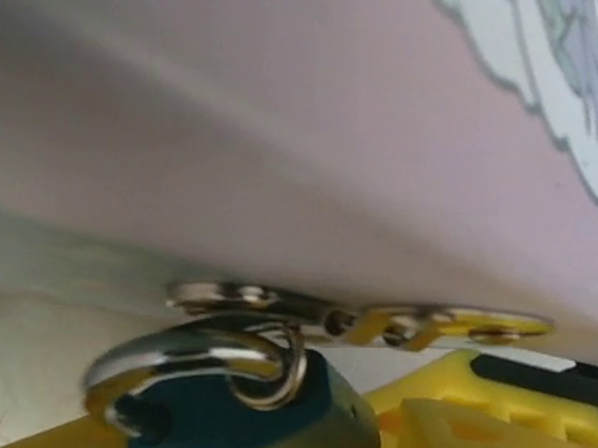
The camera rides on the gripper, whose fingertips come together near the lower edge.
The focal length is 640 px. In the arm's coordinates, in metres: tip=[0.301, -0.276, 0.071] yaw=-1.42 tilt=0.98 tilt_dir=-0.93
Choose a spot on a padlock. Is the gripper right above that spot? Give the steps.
Padlock: at (189, 416)
Spot straight below the gripper: (71, 366)
Error right in the image ~ -0.023 m, ignoring height (the point only appears right of the landing spot because of the viewpoint)
Error up in the image ~ 0.011 m, ignoring height (the point only appears below the landing spot because of the viewpoint)
Image right, in the arm's axes = (cos(yaw), sin(yaw)) = (cos(-1.42), sin(-1.42)) = (0.150, -0.989)
Image up, in the arm's axes = (-sin(yaw), cos(yaw)) = (0.989, 0.150)
Move = error right * image right + error up * image up = -0.023 * (0.150, -0.989) + 0.011 * (0.989, 0.150) = (0.007, 0.024) m
New position = tip + move = (0.301, -0.276) + (0.007, 0.024) = (0.308, -0.252) m
Distance to move = sqrt(0.007**2 + 0.024**2) = 0.025 m
Lined up (within 0.02 m)? 0.025 >= 0.02, so no
